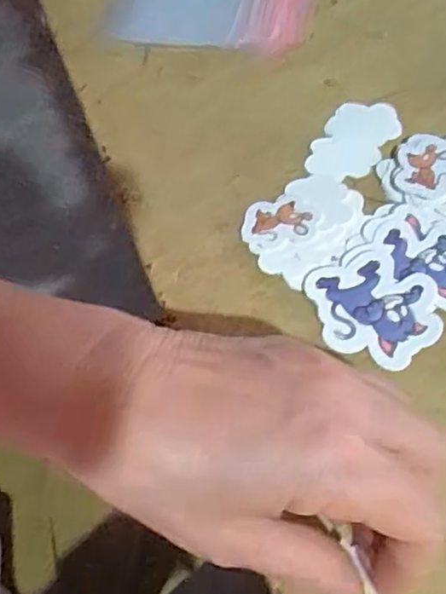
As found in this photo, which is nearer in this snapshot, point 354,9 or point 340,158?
point 340,158

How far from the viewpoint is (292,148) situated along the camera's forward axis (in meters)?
0.343

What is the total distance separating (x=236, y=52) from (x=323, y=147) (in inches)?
3.94

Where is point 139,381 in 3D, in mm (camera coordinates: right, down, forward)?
(-25, 25, 195)

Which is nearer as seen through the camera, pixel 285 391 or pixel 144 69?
pixel 285 391

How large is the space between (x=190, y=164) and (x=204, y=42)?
10.6 centimetres

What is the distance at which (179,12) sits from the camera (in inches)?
16.37

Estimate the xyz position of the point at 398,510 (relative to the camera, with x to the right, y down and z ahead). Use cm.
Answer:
(5.4, 6.4, 18.9)

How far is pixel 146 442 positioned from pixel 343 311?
13.1 centimetres

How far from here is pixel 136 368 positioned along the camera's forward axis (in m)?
0.198

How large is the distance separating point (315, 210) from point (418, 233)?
2.09 inches

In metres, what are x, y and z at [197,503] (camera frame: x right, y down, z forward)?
(-0.007, 0.060, 0.187)

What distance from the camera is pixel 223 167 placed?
34.3cm

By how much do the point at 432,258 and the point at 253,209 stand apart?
3.74 inches

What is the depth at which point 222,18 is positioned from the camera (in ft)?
1.320

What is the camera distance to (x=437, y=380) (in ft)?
0.880

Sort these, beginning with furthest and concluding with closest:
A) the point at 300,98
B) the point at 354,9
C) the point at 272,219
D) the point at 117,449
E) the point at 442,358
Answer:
1. the point at 354,9
2. the point at 300,98
3. the point at 272,219
4. the point at 442,358
5. the point at 117,449

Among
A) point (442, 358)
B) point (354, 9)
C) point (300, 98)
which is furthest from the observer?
point (354, 9)

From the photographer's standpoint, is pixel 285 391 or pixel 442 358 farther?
pixel 442 358

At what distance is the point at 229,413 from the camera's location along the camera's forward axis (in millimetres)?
191

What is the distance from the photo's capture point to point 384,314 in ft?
0.925

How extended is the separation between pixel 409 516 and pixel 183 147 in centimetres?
24.4

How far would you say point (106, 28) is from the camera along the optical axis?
0.418 meters
